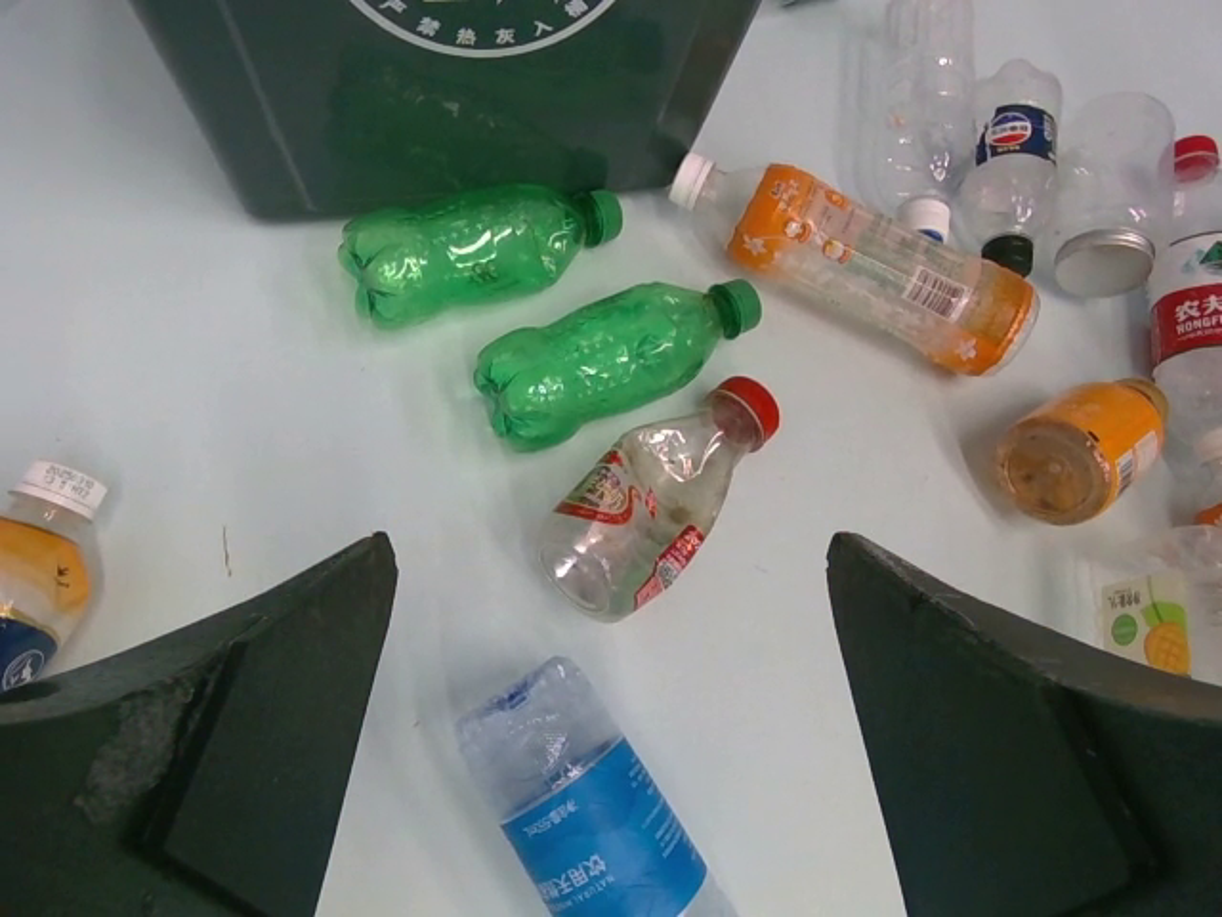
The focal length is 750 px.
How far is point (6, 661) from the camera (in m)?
0.28
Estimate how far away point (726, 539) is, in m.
0.40
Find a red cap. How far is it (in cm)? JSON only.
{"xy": [745, 390], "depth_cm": 39.7}
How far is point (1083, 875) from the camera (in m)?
0.07
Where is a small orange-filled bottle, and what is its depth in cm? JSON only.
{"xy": [1075, 453], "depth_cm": 38.6}
